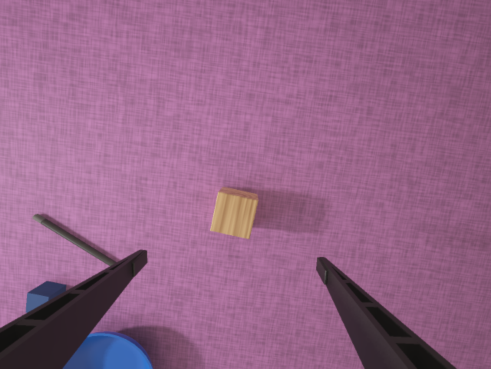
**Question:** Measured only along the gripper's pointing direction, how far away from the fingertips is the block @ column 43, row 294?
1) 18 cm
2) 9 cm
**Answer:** 2

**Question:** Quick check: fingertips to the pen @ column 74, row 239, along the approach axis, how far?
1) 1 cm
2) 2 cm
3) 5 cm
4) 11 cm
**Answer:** 4

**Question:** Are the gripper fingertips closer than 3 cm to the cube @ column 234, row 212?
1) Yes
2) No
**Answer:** 2

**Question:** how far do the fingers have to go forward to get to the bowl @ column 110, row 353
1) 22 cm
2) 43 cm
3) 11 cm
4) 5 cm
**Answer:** 3

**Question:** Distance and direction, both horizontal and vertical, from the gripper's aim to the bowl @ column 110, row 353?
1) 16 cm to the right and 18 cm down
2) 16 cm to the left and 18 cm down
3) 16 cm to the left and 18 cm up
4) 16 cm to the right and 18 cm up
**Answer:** 2

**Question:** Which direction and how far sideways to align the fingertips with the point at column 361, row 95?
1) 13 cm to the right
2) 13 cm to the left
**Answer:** 1

